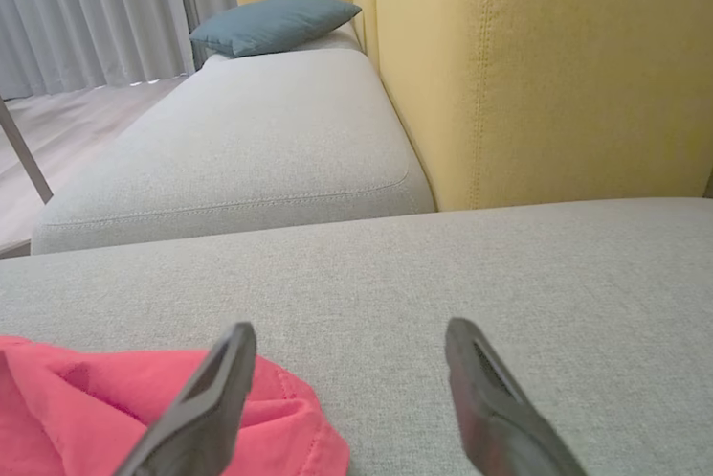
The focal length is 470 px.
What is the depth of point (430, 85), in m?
0.633
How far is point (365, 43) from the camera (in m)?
1.676
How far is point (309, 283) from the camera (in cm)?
34.4
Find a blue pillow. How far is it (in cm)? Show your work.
Location: (268, 26)
Endpoints: (202, 45), (350, 2)
Span in the image = √((350 − 202)² + (45 − 2)²) = 154 px
Physical span ≈ 53.5 cm
Depth = focal length × physical span ÷ span in the image = 470 × 53.5 ÷ 154 = 163.3 cm
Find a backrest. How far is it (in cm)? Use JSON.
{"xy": [557, 26], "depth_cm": 44.5}
